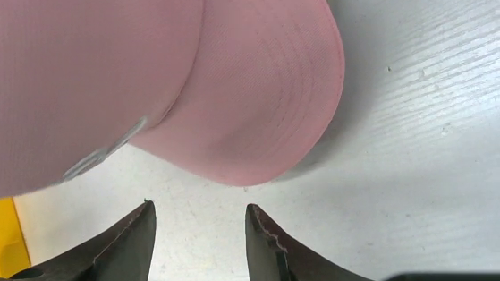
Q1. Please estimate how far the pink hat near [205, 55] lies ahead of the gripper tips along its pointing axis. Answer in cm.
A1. 4.4 centimeters.

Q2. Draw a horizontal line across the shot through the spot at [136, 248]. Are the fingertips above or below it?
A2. Above.

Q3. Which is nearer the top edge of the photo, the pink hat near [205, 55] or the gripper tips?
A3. The pink hat near [205, 55].

